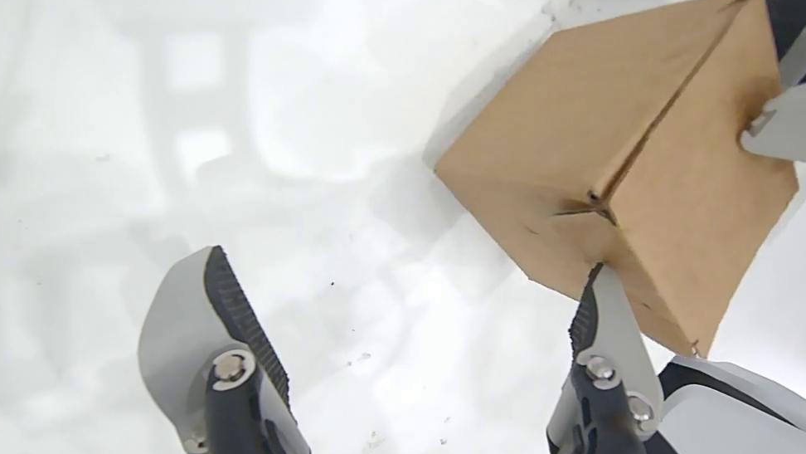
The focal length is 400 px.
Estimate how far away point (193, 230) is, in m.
0.143
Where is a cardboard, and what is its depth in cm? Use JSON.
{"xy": [607, 152], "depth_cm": 10.3}
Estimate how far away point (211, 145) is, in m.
0.135
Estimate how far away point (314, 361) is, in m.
0.187
